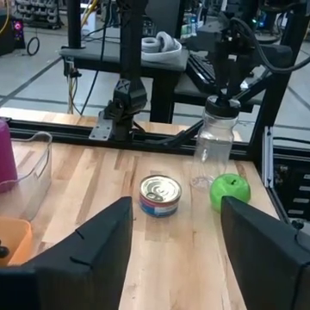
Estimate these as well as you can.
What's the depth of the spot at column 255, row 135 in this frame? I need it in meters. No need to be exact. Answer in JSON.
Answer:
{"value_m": 0.72}
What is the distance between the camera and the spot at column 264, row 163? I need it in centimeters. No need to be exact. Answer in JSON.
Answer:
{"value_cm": 69}
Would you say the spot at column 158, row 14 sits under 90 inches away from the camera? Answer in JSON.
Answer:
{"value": true}
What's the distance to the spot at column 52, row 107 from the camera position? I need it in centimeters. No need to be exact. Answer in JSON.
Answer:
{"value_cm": 307}
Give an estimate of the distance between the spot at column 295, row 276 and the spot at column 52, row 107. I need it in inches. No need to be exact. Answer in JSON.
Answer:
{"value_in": 129}
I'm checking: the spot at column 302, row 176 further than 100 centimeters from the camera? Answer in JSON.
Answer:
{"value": false}
